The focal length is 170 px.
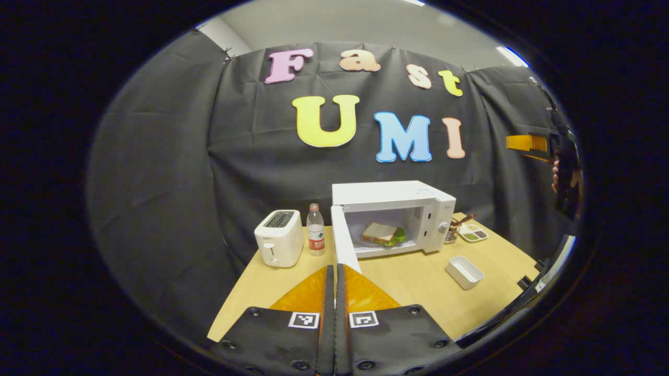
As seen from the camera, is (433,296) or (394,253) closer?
(433,296)

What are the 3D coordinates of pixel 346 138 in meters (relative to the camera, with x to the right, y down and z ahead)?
(0.063, -0.303, 0.814)

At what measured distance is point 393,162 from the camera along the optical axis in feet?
2.854

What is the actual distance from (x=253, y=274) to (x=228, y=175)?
583 millimetres

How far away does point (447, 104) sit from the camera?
80.0 cm

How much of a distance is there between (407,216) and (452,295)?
1.400 ft

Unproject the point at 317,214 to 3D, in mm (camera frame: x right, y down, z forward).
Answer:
(-62, 100, 601)

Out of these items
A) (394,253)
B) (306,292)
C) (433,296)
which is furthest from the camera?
(394,253)

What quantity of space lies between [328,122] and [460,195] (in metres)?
0.997

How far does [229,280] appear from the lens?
71.0cm

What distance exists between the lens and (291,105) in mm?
755

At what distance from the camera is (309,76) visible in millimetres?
737

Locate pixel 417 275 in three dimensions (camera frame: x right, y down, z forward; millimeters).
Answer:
(290, 334, 457)

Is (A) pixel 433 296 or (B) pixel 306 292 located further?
(A) pixel 433 296

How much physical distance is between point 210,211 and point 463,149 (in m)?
1.604

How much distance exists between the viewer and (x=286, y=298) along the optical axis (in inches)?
3.21

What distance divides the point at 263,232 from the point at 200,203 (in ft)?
1.511

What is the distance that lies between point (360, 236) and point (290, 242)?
286 millimetres

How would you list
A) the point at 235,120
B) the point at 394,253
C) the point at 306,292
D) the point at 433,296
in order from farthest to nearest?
the point at 235,120
the point at 394,253
the point at 433,296
the point at 306,292

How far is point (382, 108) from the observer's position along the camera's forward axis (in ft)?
2.642

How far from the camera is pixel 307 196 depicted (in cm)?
84.1

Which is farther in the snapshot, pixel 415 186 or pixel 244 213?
pixel 244 213

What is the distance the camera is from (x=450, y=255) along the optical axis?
0.526m
